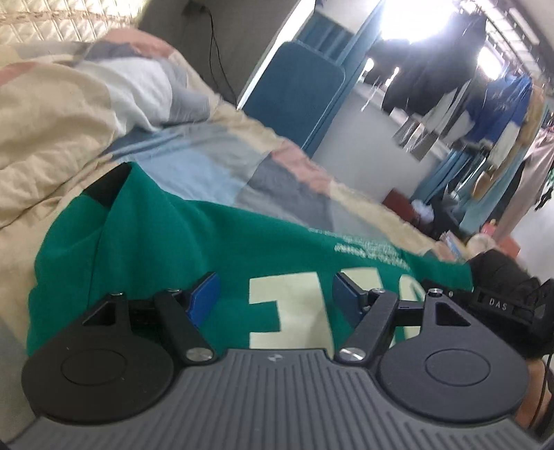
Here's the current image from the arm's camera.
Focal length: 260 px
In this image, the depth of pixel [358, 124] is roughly 2050 mm.
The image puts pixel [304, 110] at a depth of 1199 mm.
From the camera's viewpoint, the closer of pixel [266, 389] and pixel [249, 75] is pixel [266, 389].
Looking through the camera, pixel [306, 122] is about 1224 mm away.
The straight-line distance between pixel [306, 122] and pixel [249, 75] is 369 mm.
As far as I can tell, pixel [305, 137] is 1255 mm from the camera.
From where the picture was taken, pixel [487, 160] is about 1040 mm away.
